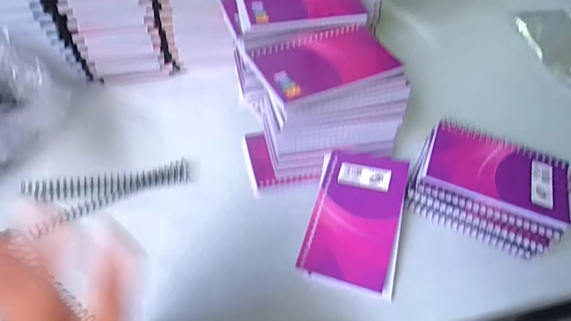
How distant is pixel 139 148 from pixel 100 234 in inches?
4.26

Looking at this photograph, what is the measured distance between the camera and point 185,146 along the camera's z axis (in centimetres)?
43.1

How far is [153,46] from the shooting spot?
1.481 feet

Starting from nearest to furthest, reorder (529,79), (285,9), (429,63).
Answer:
(285,9)
(529,79)
(429,63)

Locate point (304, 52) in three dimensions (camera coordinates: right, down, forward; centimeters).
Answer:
(1.8, -10.3, 35.9)

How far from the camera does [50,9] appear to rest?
390mm

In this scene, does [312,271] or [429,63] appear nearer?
[312,271]

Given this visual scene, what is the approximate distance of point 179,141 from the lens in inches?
17.11

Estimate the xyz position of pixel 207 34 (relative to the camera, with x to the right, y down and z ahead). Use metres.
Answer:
(-0.102, -0.165, 0.493)

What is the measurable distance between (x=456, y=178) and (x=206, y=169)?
0.849 ft

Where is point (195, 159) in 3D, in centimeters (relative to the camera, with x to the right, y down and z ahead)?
(-10.1, -0.2, 42.2)

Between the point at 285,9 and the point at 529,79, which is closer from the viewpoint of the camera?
the point at 285,9

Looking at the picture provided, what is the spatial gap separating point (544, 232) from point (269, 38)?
31.2cm

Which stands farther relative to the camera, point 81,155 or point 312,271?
point 81,155

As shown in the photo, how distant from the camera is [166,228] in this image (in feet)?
1.21

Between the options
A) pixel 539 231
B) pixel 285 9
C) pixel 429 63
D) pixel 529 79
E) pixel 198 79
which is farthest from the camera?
pixel 429 63

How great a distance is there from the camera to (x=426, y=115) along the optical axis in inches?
31.69

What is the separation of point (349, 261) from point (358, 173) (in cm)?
8.9

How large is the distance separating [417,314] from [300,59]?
254 mm

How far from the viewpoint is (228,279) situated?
1.123 ft

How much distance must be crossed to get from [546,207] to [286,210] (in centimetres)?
24.1

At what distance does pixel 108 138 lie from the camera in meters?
0.43

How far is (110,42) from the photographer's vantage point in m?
0.44
